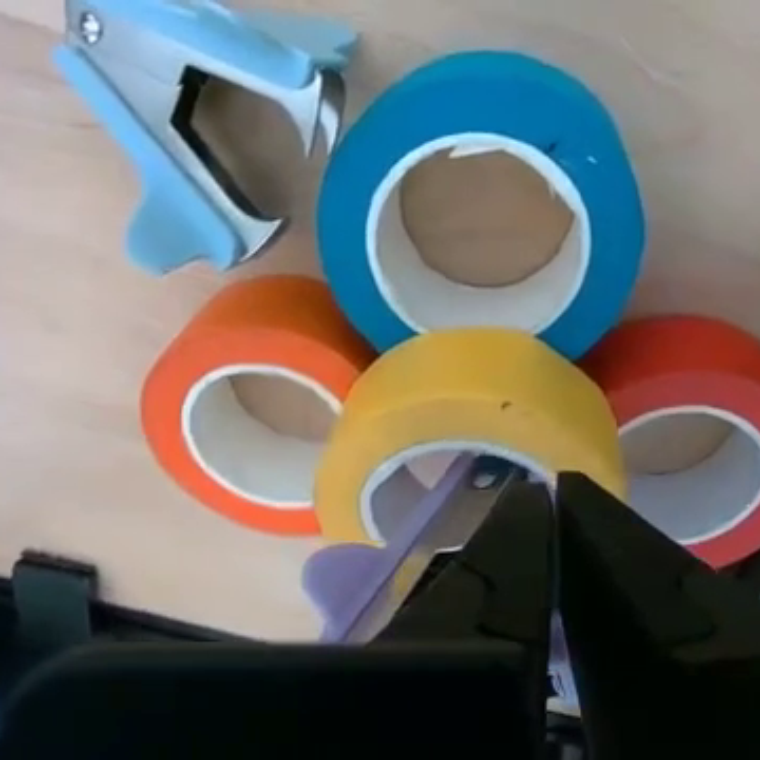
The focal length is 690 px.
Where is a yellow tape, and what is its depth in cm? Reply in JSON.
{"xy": [467, 391], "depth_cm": 11.7}
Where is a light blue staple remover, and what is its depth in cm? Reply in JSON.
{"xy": [144, 51], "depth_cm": 11.9}
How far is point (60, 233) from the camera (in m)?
0.158
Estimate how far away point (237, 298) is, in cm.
15.5
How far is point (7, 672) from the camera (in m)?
0.249
